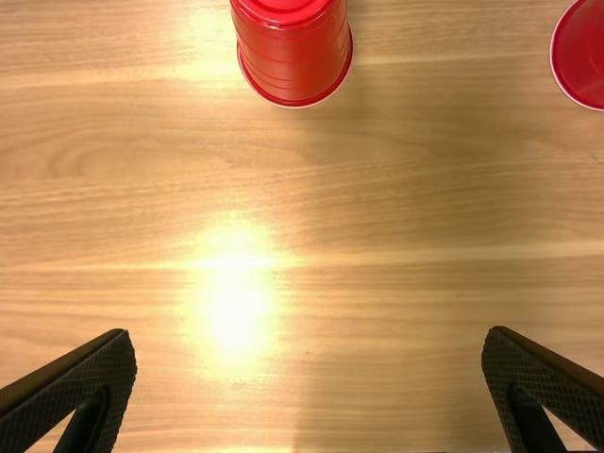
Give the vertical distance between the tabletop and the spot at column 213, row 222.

It's 0.0in up.

